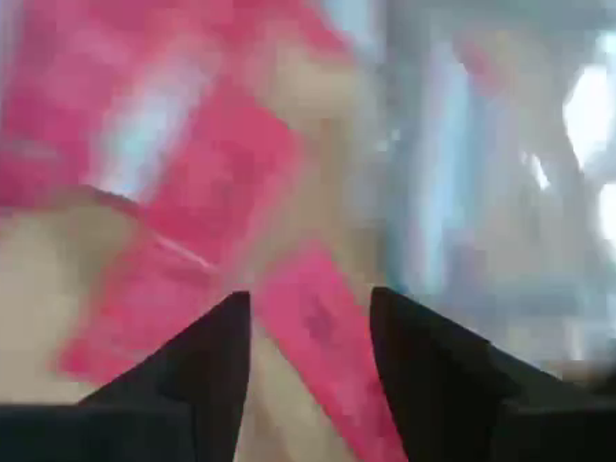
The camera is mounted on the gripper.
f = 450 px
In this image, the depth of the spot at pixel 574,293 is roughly 28 cm.
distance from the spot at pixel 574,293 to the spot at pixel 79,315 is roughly 28 cm
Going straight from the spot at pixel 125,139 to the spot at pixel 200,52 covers 5 cm.
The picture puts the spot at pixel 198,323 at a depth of 8 cm.
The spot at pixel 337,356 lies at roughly 22 cm from the camera.
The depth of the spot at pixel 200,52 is 19 cm.
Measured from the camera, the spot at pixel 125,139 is 18 cm away.
